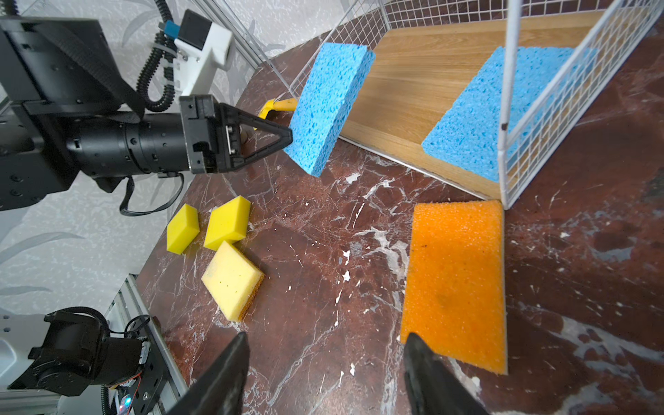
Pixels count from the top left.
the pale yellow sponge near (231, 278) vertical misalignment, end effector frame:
Down: 153 millimetres.
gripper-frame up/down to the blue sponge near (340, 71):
Up: 97 millimetres.
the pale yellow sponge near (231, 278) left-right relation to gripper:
Left.
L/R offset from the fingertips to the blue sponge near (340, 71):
Right: 20 millimetres.
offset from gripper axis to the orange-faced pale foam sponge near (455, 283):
Right: 106 millimetres, down: 44 millimetres.
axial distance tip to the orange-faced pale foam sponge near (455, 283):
77 millimetres.
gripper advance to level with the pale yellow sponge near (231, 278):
203 millimetres.
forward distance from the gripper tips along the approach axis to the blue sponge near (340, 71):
204 millimetres.
